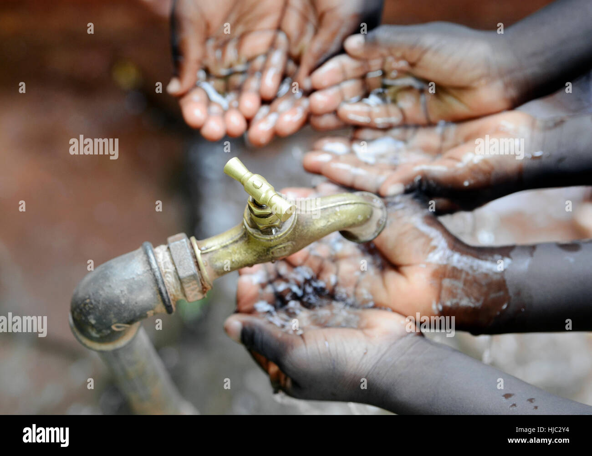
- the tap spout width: 0.8 inches
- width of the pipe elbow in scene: 1.1 inches
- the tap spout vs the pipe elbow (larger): the tap spout
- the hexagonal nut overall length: 1.2 inches
